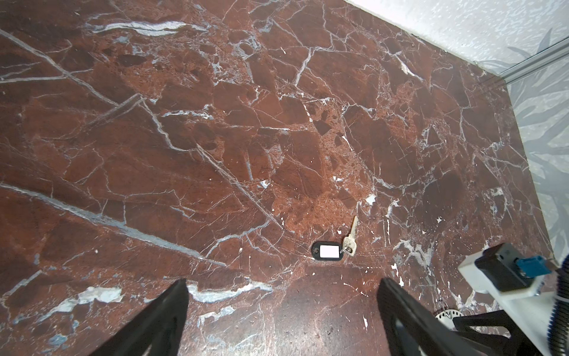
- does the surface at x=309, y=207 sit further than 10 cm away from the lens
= yes
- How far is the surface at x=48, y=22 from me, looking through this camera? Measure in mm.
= 208
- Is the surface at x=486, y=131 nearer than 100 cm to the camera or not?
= yes
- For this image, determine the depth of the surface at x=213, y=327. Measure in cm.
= 20.5
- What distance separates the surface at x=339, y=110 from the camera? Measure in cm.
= 33.0
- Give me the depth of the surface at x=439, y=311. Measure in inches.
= 12.5
